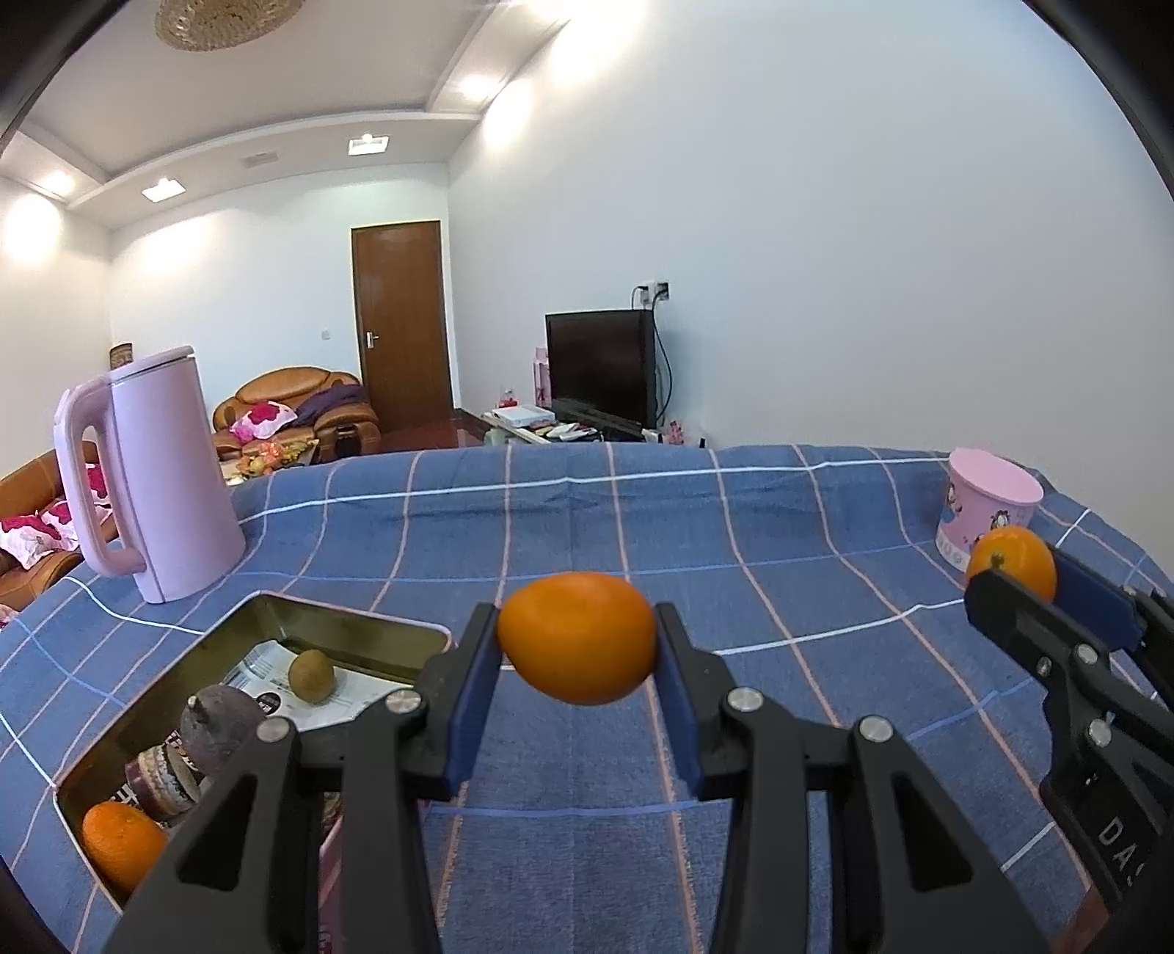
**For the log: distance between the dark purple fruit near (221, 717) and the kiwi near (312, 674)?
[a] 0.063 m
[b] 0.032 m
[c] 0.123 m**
[a]

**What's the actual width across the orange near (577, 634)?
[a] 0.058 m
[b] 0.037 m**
[b]

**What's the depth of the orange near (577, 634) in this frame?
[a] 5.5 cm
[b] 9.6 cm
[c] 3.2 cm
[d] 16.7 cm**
[b]

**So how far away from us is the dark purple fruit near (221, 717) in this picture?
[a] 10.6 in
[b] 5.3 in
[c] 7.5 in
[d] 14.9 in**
[b]

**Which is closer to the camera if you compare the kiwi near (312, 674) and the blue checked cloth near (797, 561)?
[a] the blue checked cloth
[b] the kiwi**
[b]

